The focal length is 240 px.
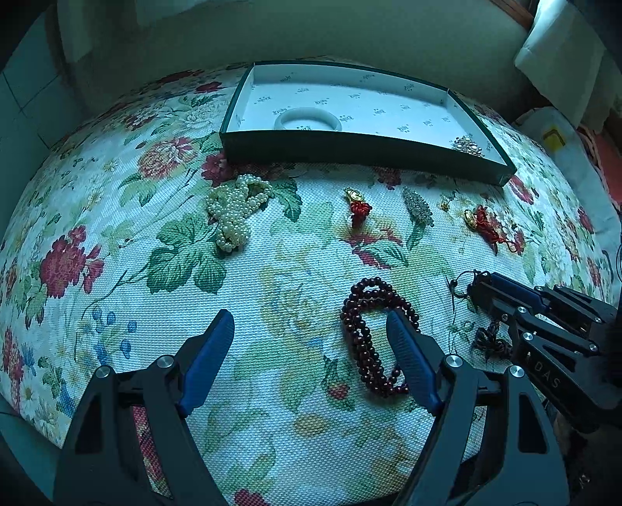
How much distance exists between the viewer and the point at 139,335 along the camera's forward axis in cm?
12.2

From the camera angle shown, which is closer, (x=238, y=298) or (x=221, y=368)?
(x=221, y=368)

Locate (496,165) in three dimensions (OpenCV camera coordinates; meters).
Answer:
(0.208, -0.096, 0.195)

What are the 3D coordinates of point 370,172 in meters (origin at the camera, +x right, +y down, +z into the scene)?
(0.055, -0.072, 0.207)

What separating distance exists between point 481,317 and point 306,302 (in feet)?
0.453

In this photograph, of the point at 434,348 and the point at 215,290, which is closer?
the point at 434,348

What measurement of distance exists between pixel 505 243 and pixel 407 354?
198 millimetres

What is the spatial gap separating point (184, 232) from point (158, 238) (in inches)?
0.91

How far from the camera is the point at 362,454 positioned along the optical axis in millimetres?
101

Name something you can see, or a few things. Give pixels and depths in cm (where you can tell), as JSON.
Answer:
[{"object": "pearl brooch", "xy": [468, 146], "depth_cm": 23.1}, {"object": "pearl necklace", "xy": [237, 210]}, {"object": "dark red bead bracelet", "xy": [371, 339]}, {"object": "rhinestone clip", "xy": [418, 204], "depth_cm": 18.1}, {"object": "green tray", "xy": [362, 150], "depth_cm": 19.2}, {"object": "small red-tassel gold charm", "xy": [358, 204], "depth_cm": 16.4}]

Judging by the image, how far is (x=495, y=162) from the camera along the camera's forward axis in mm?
192

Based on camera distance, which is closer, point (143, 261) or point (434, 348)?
point (434, 348)

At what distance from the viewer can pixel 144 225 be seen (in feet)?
0.529

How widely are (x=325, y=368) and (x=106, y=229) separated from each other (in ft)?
0.694

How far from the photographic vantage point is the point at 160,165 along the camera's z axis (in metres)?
0.195

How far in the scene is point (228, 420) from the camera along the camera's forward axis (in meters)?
0.106

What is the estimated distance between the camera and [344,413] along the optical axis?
4.50 inches

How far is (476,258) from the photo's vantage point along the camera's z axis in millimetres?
173
